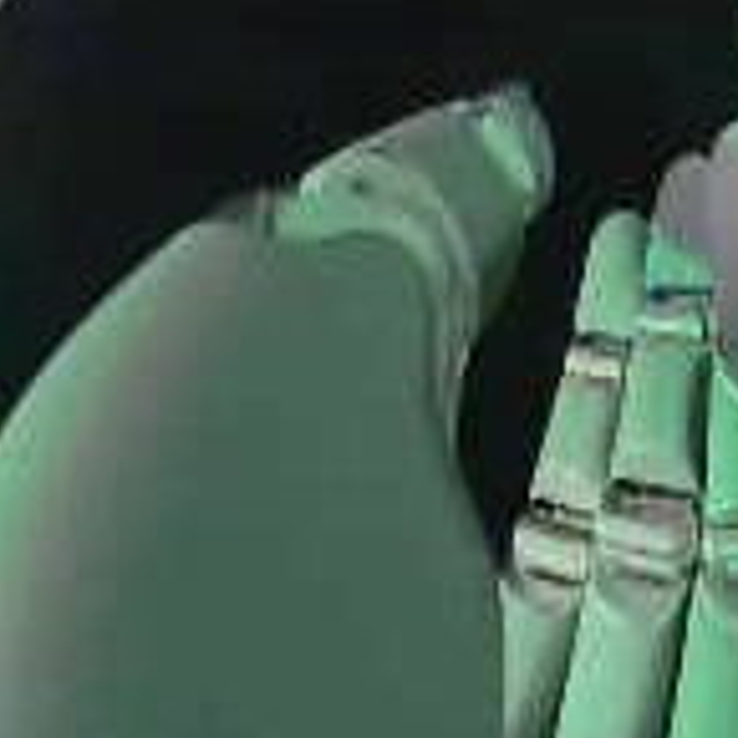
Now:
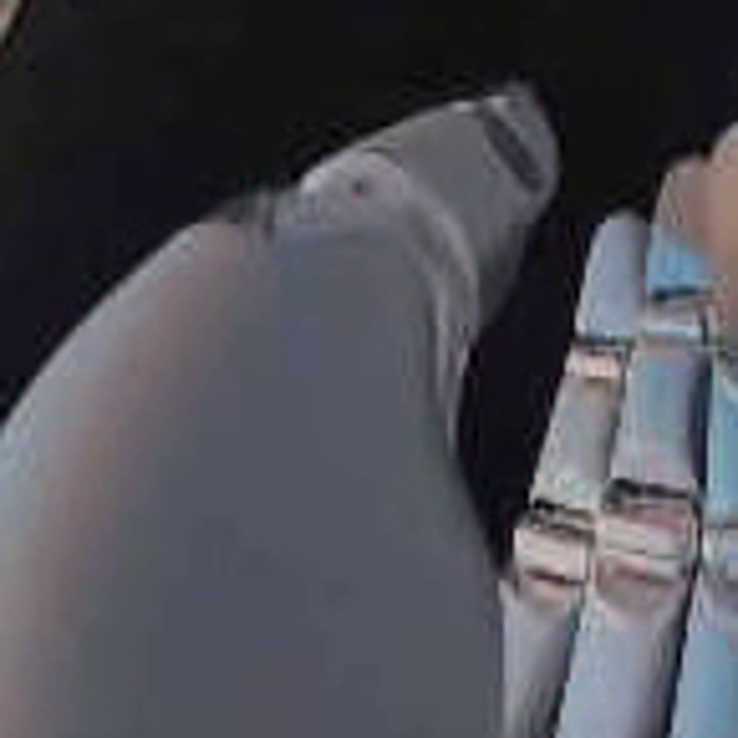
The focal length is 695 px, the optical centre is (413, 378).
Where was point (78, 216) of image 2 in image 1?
[84, 170]
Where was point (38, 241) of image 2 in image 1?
[43, 195]
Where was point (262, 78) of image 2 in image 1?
[267, 37]
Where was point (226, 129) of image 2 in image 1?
[232, 87]
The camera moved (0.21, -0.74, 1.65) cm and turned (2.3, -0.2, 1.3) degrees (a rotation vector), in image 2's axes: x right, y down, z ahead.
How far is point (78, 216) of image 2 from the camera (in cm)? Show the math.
In image 1: (84, 170)
Lens distortion: too large to triangulate
Estimated depth ≈ 99.6 cm
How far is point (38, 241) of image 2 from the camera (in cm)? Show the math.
In image 1: (43, 195)
Lens distortion: too large to triangulate
Estimated depth ≈ 100.4 cm
